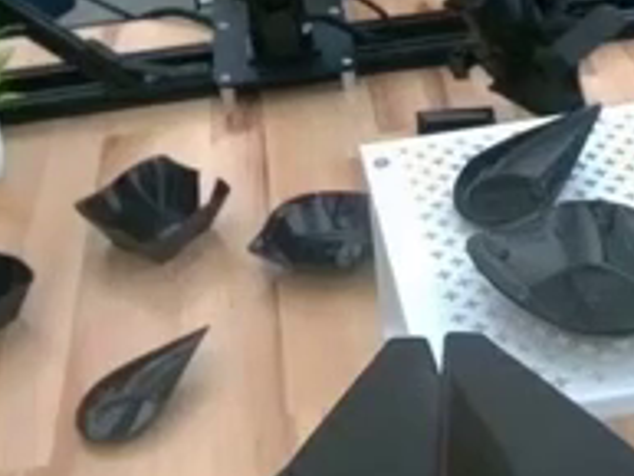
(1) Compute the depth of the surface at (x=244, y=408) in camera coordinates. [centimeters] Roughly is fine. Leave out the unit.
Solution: 64
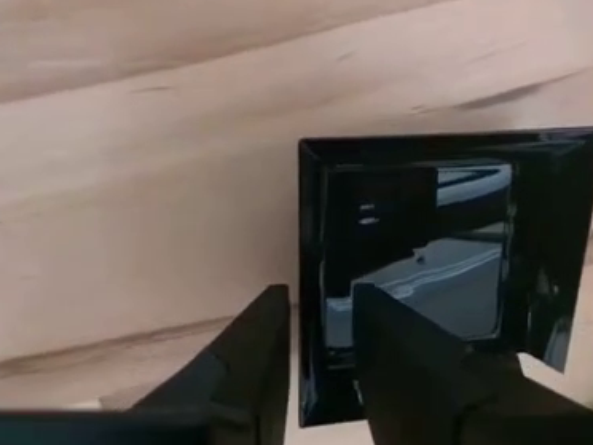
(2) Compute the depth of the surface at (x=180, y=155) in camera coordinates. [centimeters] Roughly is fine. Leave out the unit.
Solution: 10
